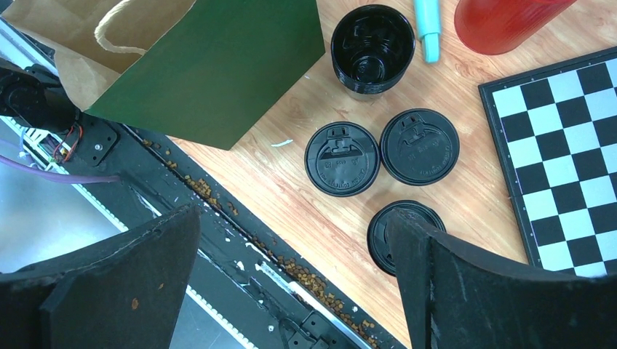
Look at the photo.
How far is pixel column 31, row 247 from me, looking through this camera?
The depth is 524 millimeters.

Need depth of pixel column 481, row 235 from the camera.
It's 439 millimeters away.

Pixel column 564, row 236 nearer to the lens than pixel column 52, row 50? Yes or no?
yes

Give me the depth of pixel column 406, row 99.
Approximately 454 millimeters.

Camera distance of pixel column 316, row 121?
Roughly 470 millimeters.

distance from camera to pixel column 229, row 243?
484 millimeters.

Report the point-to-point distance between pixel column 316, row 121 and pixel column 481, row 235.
Roughly 287 millimeters.

